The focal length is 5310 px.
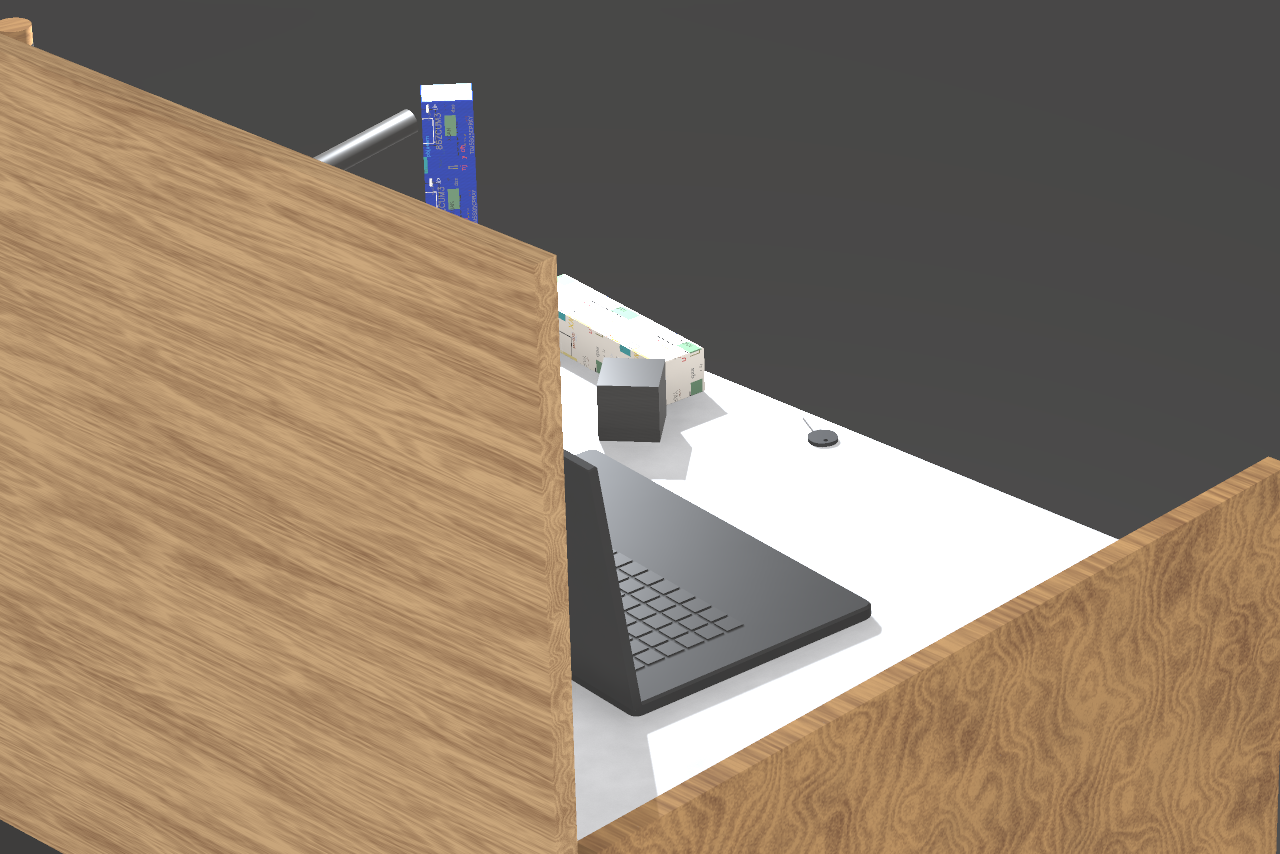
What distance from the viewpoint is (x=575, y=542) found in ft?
12.553

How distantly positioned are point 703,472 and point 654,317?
1.968 m

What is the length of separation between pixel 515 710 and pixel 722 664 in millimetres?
498

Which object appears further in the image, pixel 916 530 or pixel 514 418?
pixel 916 530

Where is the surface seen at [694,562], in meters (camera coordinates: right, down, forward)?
(0.042, 0.104, 4.067)

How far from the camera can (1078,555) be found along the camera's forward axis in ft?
13.406

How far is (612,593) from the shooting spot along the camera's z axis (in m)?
3.819

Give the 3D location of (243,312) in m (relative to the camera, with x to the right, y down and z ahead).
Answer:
(-0.262, -0.076, 3.507)

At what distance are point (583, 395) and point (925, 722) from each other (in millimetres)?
709

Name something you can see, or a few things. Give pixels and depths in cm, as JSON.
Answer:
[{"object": "block", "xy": [631, 400], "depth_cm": 425.8}]

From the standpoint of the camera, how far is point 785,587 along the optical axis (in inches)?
158.57

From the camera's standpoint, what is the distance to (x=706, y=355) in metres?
6.093

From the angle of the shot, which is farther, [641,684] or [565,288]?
[565,288]

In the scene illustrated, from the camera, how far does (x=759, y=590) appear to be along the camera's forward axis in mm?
4025

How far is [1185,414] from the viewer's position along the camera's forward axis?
5931 mm

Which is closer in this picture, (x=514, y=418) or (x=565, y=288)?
(x=514, y=418)

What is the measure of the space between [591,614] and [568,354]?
23.13 inches

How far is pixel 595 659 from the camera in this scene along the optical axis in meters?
3.886
